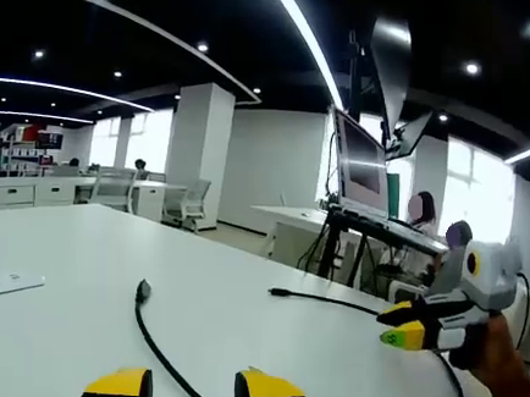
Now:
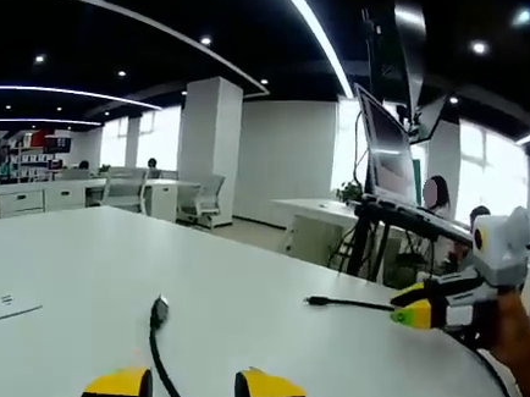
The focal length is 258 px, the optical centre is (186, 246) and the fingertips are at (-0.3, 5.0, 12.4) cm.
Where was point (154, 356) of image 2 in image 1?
[141, 327]
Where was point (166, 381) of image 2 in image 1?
[156, 350]
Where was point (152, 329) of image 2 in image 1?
[137, 303]
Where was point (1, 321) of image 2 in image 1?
[8, 295]
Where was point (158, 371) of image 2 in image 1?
[147, 343]
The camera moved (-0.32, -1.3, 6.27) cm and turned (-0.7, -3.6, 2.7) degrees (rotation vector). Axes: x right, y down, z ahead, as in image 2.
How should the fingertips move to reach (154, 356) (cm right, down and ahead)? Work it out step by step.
In image 1: (141, 327)
Lens distortion: too large to triangulate
Depth by eye ~ 19.2 cm
Right of the camera ~ -2.6 cm
Down from the camera ~ 8.8 cm
Offset = (right, down, depth) - fingertips = (-2.6, 8.8, 19.2) - (-0.3, 5.0, 12.4) = (-2.3, 3.8, 6.8) cm
Between the fingers? no
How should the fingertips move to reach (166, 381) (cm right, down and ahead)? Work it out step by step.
In image 1: (156, 350)
Lens distortion: too large to triangulate
Depth by eye ~ 16.5 cm
Right of the camera ~ -1.4 cm
Down from the camera ~ 9.6 cm
Offset = (right, down, depth) - fingertips = (-1.4, 9.6, 16.5) - (-0.3, 5.0, 12.4) = (-1.1, 4.6, 4.1) cm
Between the fingers? no
